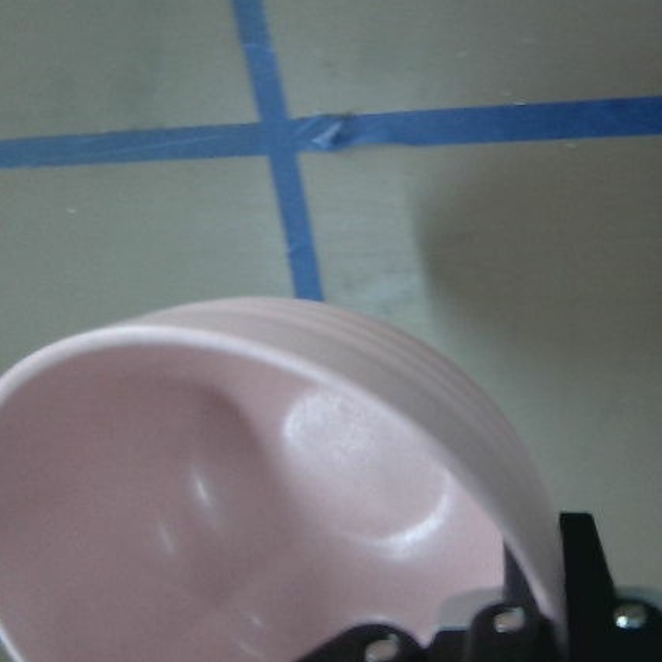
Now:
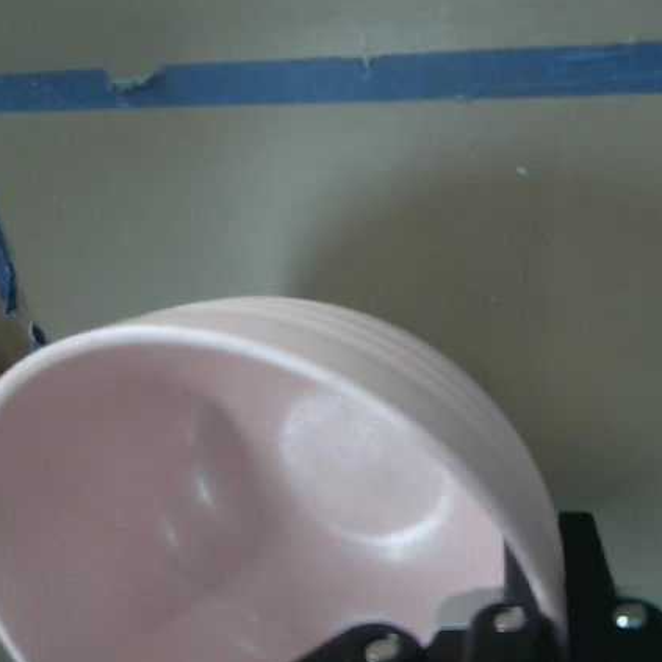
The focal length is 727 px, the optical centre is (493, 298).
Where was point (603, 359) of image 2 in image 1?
hidden
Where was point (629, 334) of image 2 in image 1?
hidden
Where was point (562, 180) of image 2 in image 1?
[93, 216]
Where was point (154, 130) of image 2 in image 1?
out of view
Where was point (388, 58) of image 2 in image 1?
out of view
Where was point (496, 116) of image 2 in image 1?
[48, 177]
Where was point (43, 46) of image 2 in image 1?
out of view
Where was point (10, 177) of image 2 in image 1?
out of view
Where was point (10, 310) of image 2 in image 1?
out of view
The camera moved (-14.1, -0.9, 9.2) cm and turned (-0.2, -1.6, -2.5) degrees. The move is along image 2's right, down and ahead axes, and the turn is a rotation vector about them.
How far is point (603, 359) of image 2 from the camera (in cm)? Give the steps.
Match in image 1: hidden, so can't triangulate
Depth by eye ≈ 16.8 cm
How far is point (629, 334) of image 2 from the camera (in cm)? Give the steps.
Match in image 1: hidden, so can't triangulate
Depth by eye ≈ 16.4 cm
